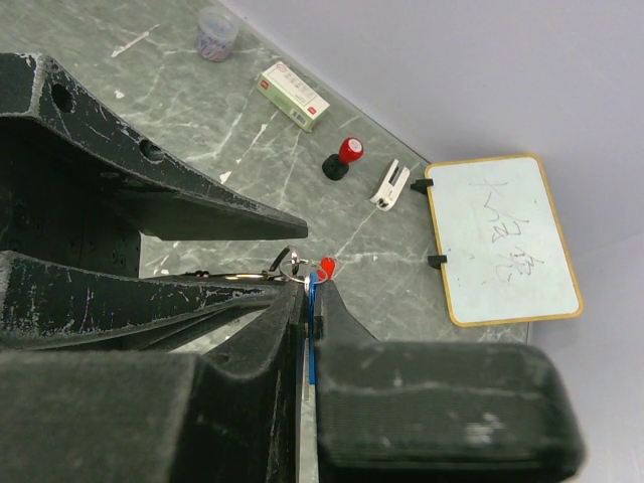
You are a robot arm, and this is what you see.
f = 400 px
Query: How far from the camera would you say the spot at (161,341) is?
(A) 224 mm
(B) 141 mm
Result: B
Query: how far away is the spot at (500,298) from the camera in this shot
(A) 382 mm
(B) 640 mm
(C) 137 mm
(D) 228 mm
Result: B
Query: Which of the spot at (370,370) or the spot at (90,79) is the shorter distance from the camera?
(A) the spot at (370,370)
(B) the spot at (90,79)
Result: A
